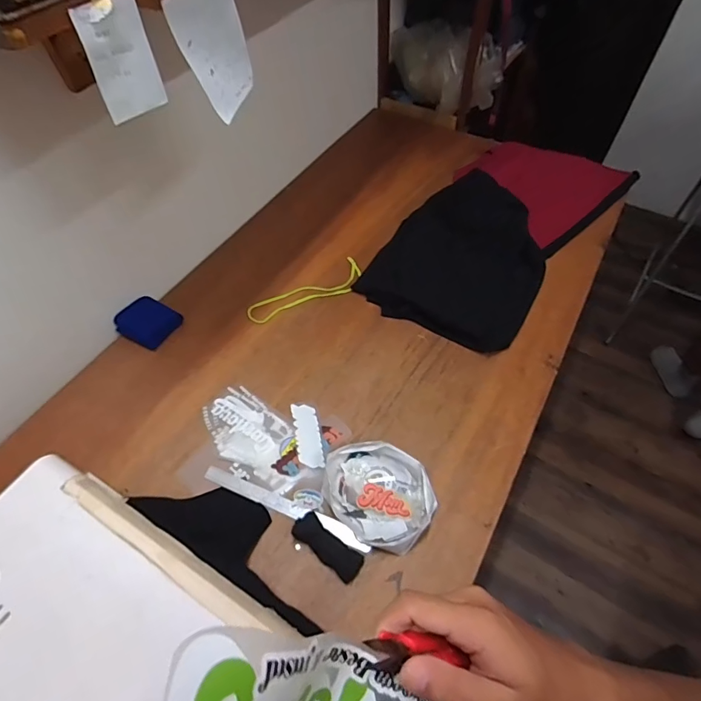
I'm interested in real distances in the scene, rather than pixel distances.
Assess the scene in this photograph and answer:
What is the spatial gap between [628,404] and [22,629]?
200.9 centimetres

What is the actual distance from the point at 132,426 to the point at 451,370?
2.241ft

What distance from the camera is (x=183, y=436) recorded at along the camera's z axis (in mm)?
871

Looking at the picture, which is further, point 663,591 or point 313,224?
point 663,591

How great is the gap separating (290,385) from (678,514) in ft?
4.988

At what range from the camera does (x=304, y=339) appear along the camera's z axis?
98.9cm

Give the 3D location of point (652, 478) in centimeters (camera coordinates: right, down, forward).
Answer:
(111.6, 47.2, 158.8)

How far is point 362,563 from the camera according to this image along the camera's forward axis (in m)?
0.724

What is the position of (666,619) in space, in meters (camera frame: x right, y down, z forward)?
(1.001, 0.853, 1.365)

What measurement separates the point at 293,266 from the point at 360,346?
316 mm

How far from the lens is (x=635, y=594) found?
1406 mm

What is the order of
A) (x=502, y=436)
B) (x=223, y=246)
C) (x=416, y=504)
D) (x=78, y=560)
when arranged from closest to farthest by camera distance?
(x=78, y=560) < (x=416, y=504) < (x=502, y=436) < (x=223, y=246)

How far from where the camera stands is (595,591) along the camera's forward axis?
4.698ft

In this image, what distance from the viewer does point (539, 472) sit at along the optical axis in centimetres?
159.7

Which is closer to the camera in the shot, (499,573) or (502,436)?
(502,436)

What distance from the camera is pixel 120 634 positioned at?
55.1 centimetres

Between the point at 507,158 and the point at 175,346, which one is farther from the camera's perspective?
the point at 507,158

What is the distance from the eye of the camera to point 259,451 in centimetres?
84.5

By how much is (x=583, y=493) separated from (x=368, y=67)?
1.698 m

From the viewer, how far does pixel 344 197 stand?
131.2 centimetres

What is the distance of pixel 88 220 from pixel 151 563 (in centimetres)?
71.1

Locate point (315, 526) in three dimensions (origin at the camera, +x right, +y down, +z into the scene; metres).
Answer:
(-0.061, 0.308, 0.755)

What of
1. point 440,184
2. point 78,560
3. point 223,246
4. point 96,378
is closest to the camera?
point 78,560
